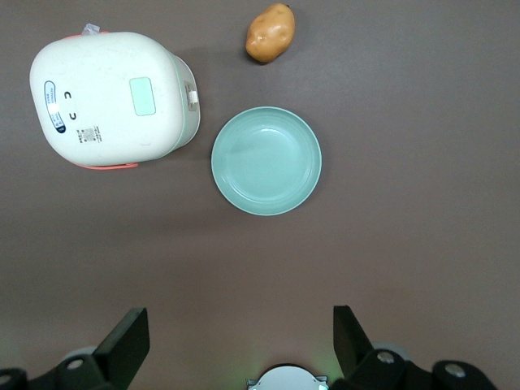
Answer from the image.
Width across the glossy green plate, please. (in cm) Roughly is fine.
20 cm
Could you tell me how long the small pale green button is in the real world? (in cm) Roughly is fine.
4 cm
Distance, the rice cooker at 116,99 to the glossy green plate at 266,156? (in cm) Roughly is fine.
27 cm
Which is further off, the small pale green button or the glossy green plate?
the glossy green plate
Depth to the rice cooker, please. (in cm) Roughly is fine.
38 cm
